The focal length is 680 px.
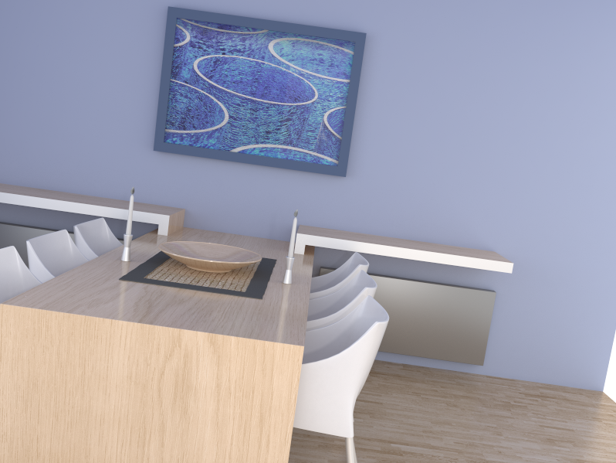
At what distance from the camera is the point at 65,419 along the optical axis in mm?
2268

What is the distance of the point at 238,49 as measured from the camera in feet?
14.2

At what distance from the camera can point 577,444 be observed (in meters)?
3.60

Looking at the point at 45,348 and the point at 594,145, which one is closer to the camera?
the point at 45,348

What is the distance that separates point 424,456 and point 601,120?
2507mm

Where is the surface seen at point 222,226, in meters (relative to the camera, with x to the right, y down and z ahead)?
(-0.57, -0.03, 4.54)

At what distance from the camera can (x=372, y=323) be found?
2712mm

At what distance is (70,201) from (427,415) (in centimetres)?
242

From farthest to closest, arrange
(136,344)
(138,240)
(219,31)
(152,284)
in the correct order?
(219,31)
(138,240)
(152,284)
(136,344)

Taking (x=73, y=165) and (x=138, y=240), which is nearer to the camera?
(x=138, y=240)

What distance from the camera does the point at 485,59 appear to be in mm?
4369

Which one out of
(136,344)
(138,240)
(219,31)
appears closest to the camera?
(136,344)

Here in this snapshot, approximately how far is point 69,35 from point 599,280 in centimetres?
380

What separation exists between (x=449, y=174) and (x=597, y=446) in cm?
183

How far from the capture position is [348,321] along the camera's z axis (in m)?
2.81

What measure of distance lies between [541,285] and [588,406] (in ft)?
2.65

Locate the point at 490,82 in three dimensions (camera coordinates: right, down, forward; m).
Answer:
(1.16, -0.95, 4.38)

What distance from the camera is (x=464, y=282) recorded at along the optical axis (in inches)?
179

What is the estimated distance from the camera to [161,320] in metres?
2.29

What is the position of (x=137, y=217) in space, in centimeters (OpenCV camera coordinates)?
(-102, -8, 408)

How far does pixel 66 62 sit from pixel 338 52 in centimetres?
176

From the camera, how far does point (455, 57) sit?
14.3 feet

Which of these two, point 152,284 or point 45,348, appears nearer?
point 45,348
